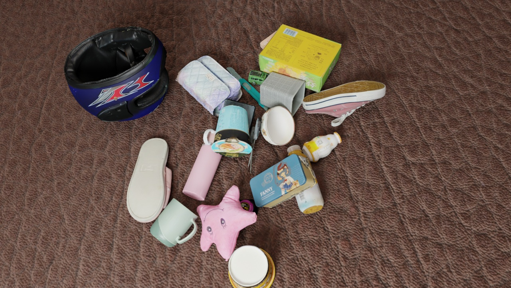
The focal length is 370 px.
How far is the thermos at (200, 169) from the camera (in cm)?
103.7
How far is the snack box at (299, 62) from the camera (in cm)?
113.5
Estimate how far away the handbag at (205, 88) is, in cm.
116.1
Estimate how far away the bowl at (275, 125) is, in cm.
107.0
